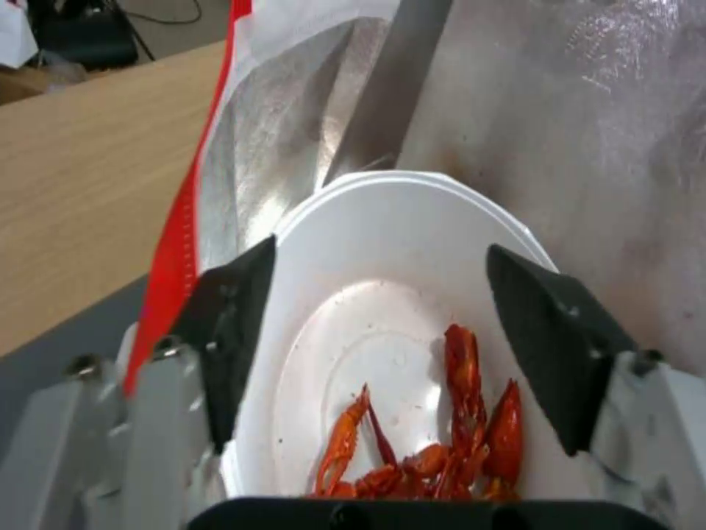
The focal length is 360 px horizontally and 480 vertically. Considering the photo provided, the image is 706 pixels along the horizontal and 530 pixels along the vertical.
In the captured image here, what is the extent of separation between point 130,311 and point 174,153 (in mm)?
172

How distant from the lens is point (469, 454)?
23.7 centimetres

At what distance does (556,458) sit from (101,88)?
598mm

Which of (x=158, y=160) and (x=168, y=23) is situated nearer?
(x=158, y=160)

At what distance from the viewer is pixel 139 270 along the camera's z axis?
379 mm

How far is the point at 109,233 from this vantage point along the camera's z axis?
0.391m

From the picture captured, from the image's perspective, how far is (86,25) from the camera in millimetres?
1409

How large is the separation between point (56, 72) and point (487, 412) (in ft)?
5.271

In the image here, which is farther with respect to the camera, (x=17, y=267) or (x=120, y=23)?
(x=120, y=23)

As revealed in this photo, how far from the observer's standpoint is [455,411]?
10.35 inches

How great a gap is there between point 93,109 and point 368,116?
0.417 metres

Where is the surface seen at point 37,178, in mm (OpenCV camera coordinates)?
(-362, -77, 402)

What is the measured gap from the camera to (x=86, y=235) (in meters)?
0.384

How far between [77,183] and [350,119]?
1.183 ft

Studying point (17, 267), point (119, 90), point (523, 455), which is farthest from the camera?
point (119, 90)

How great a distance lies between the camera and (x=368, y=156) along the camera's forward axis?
275mm

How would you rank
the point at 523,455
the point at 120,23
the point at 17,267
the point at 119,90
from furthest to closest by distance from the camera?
the point at 120,23 → the point at 119,90 → the point at 17,267 → the point at 523,455

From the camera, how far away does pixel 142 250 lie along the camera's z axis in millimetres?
390

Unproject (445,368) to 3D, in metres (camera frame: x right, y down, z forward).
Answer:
(0.072, 0.058, 0.277)

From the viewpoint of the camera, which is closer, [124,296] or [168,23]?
[124,296]

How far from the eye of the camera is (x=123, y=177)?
42.5cm

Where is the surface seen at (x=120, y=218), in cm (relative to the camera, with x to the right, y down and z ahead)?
(-26.4, -4.3, 40.2)

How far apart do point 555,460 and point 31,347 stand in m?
0.437
